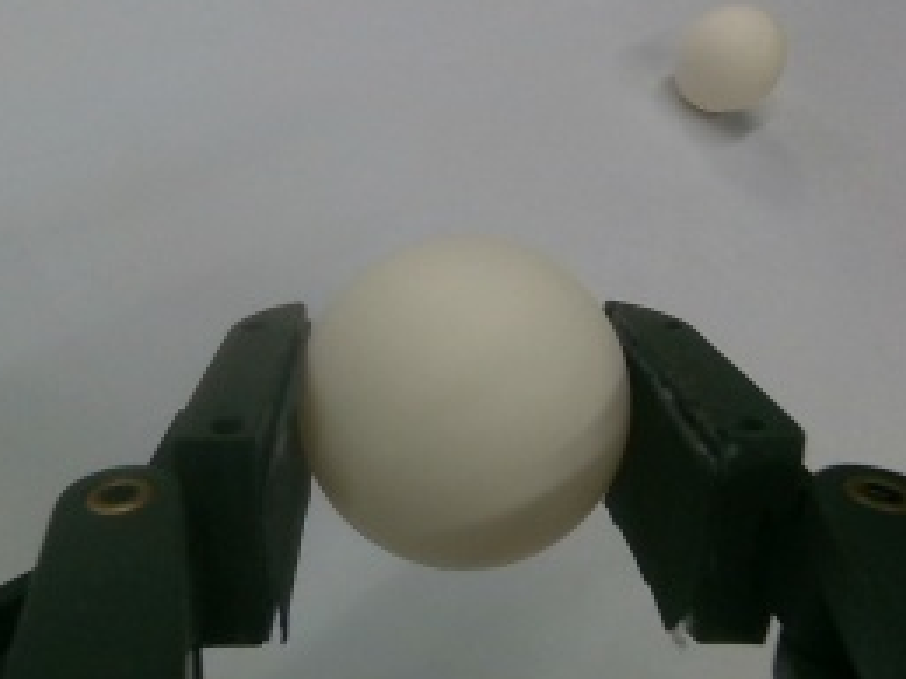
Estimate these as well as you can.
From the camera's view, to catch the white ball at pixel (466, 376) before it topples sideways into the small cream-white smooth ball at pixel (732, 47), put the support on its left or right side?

Right.

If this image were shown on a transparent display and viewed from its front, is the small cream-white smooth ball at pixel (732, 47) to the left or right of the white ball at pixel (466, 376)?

Right.

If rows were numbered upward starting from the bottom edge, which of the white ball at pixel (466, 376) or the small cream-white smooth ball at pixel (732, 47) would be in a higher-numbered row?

The small cream-white smooth ball.

